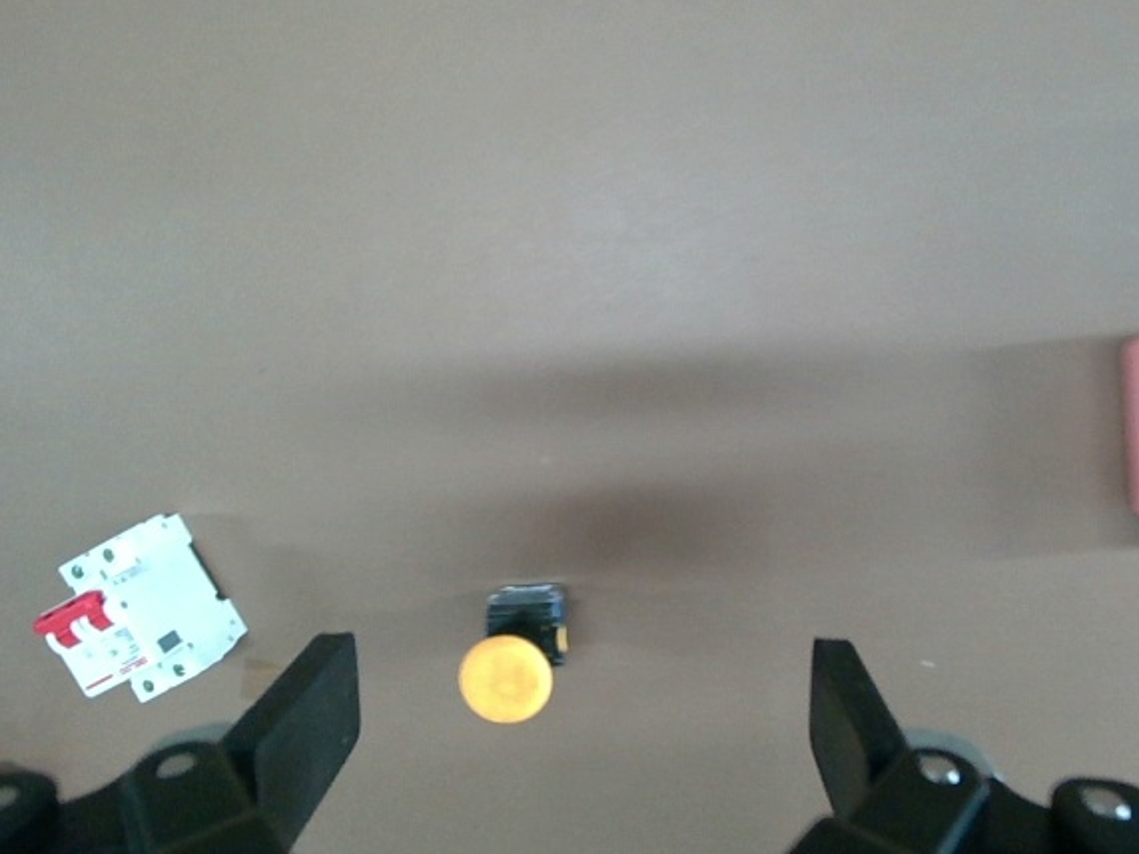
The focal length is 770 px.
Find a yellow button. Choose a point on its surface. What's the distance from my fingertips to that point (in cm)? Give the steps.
Where the fingertips would meet: pixel (592, 659), depth ≈ 16.4 cm
Yellow button: pixel (507, 675), depth ≈ 33.2 cm
Ahead = object depth - fingertip depth = 33.2 - 16.4 = 16.8 cm
Right of the fingertips ≈ -4.8 cm
Down from the fingertips ≈ 6.9 cm
Straight-line distance = √(ahead² + right² + down²) = √(16.8² + (-4.8)² + 6.9²) = 18.8 cm
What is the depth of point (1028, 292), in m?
0.390
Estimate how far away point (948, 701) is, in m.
0.407
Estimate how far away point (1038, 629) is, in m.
0.404
